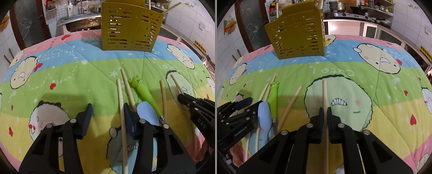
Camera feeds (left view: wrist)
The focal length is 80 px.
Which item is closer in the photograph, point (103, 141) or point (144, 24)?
point (103, 141)

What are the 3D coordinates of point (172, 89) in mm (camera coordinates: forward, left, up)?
(136, -136, -8)

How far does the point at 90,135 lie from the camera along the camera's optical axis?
0.316 feet

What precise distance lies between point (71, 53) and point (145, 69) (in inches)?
7.13

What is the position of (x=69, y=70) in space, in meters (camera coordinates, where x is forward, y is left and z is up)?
(0.156, 0.078, 0.030)

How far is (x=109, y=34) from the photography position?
0.557 feet

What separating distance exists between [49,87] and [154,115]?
18.9 cm

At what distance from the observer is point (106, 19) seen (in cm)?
13.4

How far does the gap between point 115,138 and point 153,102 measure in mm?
79

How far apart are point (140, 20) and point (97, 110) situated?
0.676 feet

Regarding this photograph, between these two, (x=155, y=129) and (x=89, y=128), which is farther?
(x=89, y=128)

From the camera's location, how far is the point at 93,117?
0.11m

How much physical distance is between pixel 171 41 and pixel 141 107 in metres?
0.42

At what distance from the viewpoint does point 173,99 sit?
12.3 centimetres

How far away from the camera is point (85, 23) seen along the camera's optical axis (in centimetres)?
73.1

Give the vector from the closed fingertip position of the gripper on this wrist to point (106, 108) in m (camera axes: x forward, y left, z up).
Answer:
(-0.012, 0.002, 0.000)

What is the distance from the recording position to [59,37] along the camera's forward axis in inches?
10.23

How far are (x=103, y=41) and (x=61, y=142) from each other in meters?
0.22

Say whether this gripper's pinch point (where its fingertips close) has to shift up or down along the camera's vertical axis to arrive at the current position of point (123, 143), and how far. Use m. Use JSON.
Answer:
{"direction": "down", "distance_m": 0.044}

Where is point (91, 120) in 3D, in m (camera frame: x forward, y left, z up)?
(0.108, 0.022, -0.050)

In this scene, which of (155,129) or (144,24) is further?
(144,24)

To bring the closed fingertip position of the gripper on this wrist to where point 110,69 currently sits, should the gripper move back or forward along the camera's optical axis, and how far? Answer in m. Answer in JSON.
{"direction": "forward", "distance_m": 0.030}

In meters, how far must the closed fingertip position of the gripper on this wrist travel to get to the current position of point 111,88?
0.03

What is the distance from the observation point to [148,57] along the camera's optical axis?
19.4cm

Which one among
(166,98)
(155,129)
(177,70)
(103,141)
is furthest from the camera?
(177,70)

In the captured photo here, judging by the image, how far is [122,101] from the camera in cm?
12.3

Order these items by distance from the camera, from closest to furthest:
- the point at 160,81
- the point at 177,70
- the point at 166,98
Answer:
the point at 166,98 → the point at 160,81 → the point at 177,70
